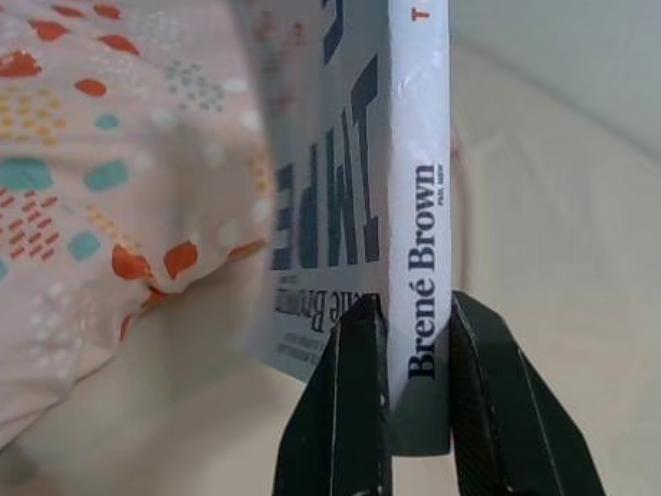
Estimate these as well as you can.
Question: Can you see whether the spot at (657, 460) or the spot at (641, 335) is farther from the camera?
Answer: I'd go with the spot at (641, 335).

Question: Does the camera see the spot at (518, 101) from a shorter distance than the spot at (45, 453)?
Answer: no

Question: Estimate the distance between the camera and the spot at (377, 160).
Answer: Roughly 4.1 inches.

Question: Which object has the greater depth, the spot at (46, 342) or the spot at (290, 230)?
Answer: The spot at (46, 342).

